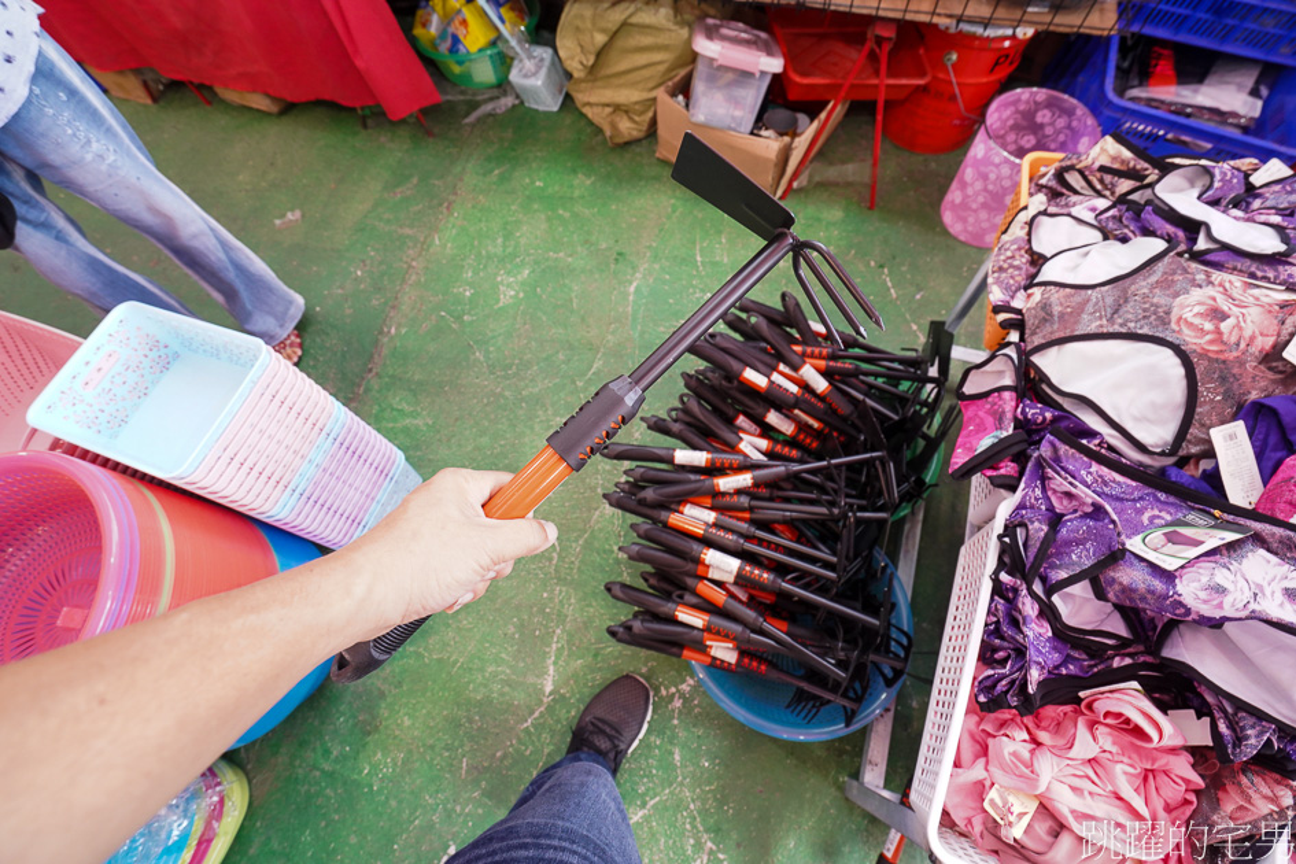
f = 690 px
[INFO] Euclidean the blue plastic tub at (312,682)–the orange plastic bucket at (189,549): 0.313 m
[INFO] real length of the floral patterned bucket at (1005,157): 0.301 m
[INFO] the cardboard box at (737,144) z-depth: 1.193 m
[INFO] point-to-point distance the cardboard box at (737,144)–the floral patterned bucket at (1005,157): 0.425 m
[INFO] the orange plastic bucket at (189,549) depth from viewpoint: 0.678 m
